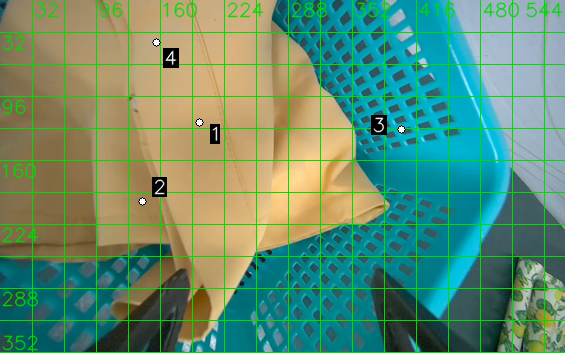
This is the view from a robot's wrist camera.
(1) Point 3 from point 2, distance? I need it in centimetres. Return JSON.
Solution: {"result_cm": 18.3}
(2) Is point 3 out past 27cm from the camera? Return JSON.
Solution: {"result": false}
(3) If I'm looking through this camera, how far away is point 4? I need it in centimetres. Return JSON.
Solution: {"result_cm": 10.6}
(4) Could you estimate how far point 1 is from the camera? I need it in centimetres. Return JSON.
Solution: {"result_cm": 10.7}
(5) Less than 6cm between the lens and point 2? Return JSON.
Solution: {"result": false}
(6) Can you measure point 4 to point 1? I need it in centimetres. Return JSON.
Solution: {"result_cm": 4.6}
